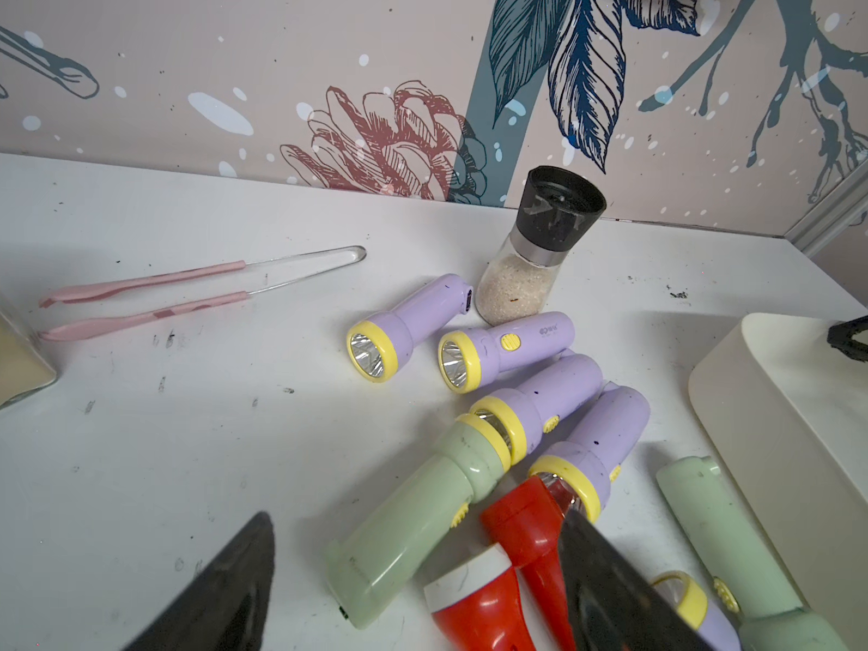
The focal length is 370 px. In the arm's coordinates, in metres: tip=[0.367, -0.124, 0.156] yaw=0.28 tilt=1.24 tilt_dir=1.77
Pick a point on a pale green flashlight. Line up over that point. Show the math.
Pale green flashlight: pixel (420, 524)
Going straight down, the gripper lands at: (364, 602)
Gap right in the picture ≈ 0.027 m
Gap up in the picture ≈ 0.032 m
Picture right, in the arm's axes = (cos(yaw), sin(yaw)) = (cos(0.28), sin(0.28)) = (0.961, 0.276)
Picture up, in the arm's axes = (-sin(yaw), cos(yaw)) = (-0.276, 0.961)
Move = gap right × picture right + gap up × picture up = 0.027 × (0.961, 0.276) + 0.032 × (-0.276, 0.961) = (0.017, 0.038) m
Target = tip + move = (0.367, -0.124) + (0.017, 0.038) = (0.384, -0.086) m
Length of the move = √(0.017² + 0.038²) = 0.042 m
Lined up before the move (within 0.02 m)? 0.042 ≥ 0.02, so no
